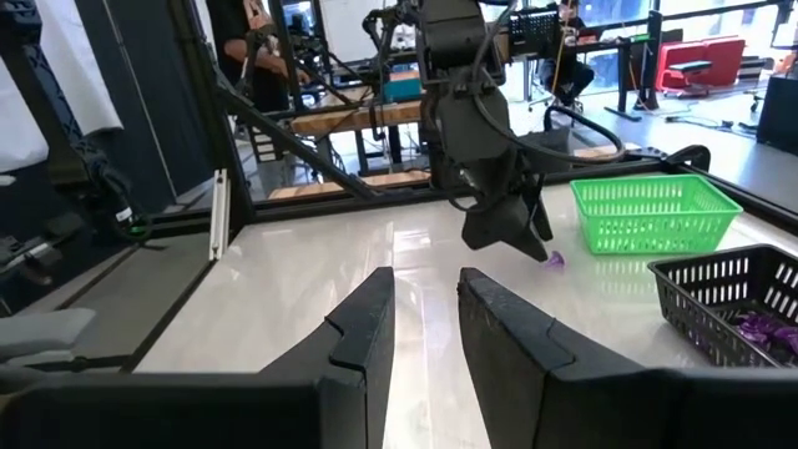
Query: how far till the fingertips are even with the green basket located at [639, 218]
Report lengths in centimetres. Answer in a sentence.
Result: The axial distance from the jaws to the green basket located at [639, 218] is 31 centimetres.
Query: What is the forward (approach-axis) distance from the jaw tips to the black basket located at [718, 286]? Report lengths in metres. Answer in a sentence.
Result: The forward offset of the black basket located at [718, 286] from the gripper's fingertips along the tool axis is 0.22 metres.
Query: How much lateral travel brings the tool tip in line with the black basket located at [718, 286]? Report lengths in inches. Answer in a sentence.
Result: To line the gripper up with the black basket located at [718, 286], it needs to move 11 inches right.
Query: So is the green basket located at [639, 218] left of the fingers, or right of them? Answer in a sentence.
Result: To center on the green basket located at [639, 218], the arm must translate right.
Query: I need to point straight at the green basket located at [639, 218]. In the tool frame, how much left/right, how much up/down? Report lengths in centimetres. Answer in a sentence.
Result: In the tool frame, pointing the fingers straight at the green basket located at [639, 218] calls for a shift of 25 centimetres right and 10 centimetres down.
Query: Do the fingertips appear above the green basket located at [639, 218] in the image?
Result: No.
